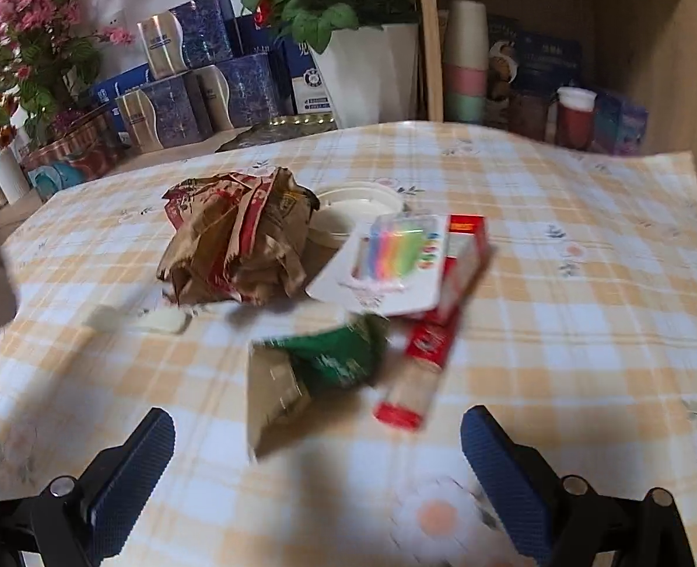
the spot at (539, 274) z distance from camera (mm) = 239
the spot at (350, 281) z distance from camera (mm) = 206
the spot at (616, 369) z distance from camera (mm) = 170
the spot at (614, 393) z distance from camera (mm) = 159
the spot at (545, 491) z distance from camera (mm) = 63
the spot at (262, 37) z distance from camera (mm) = 620
